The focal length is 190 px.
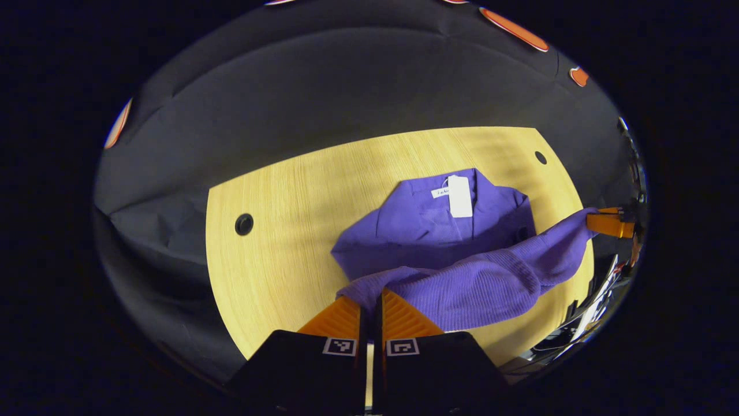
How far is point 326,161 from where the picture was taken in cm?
42.5

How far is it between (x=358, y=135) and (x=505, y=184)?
0.405m

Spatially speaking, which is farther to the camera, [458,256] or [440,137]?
[440,137]

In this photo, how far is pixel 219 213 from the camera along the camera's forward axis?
0.396m

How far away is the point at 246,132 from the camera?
258 mm

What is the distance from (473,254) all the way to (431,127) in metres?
0.377

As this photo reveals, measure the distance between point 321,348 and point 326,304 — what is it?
29.2 centimetres

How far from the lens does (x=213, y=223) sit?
38.7 cm

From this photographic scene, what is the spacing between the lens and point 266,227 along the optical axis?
375mm

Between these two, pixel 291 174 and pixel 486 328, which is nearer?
pixel 486 328

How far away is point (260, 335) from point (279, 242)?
266 mm

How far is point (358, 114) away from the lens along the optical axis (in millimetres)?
320

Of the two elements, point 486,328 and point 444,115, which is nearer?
point 486,328

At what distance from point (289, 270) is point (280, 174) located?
264 mm

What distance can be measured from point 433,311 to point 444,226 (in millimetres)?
241

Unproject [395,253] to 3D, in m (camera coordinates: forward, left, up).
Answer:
(0.334, -0.050, -0.092)

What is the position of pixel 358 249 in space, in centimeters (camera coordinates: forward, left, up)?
(34.3, 2.1, -8.4)

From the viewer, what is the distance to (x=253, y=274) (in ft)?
1.097

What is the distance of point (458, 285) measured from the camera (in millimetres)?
151

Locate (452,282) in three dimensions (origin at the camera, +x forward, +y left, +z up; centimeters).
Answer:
(15.2, -8.0, -7.9)

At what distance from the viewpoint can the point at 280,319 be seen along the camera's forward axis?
29.3 centimetres
